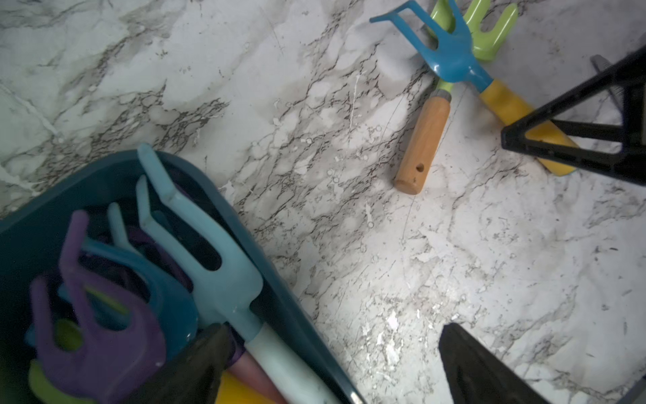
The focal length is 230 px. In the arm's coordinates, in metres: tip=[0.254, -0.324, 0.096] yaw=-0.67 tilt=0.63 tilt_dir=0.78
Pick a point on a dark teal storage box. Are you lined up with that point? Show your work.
Dark teal storage box: at (95, 180)
Where the gripper would land, going straight down: (320, 292)
Gap right in the picture ≈ -0.124 m
Gap up in the picture ≈ 0.068 m
Picture right, in the arm's axes = (cos(yaw), sin(yaw)) = (cos(-0.67), sin(-0.67)) = (0.784, -0.621)
Picture up, in the arm's axes = (-sin(yaw), cos(yaw)) = (0.621, 0.784)
Move = gap right × picture right + gap up × picture up = -0.124 × (0.784, -0.621) + 0.068 × (0.621, 0.784) = (-0.055, 0.130) m
New position = tip + move = (0.254, -0.324) + (-0.055, 0.130) = (0.199, -0.194) m
Distance to move = √((-0.055)² + 0.130²) = 0.141 m
Lined up (within 0.02 m)? 0.141 ≥ 0.02, so no
